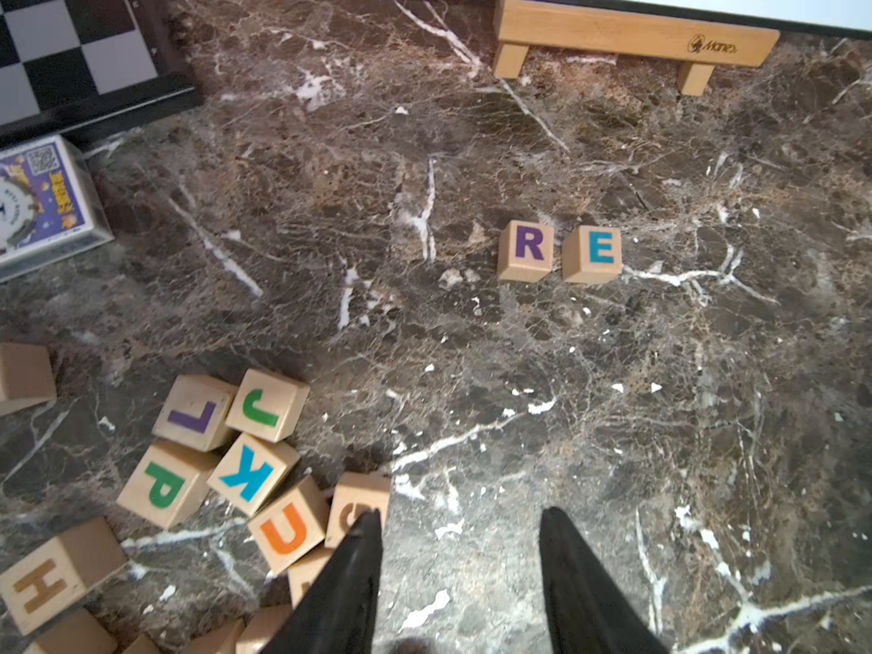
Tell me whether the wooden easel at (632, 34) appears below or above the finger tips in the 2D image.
Above
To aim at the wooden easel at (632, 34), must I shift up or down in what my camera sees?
Up
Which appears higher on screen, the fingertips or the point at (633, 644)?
The fingertips
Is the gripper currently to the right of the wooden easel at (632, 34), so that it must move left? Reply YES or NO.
NO
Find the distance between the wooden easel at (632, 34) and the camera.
24.0 centimeters
